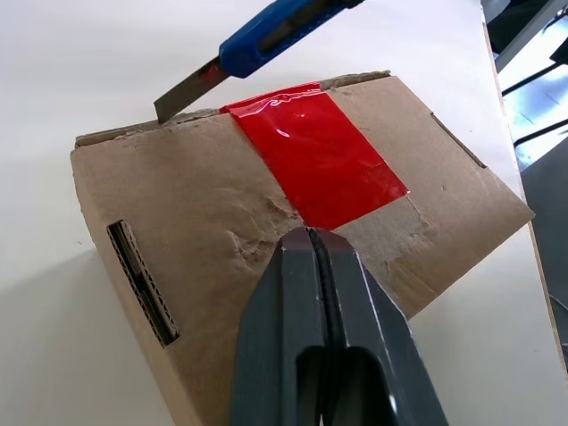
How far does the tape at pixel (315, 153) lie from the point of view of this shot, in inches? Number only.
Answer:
5.2
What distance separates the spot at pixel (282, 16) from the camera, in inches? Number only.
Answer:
3.8
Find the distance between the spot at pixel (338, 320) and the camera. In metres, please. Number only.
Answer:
0.062
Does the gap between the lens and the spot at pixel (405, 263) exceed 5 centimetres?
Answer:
yes
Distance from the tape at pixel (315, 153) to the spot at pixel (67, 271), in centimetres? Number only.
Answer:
10.7
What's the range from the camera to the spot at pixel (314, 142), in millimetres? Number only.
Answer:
136
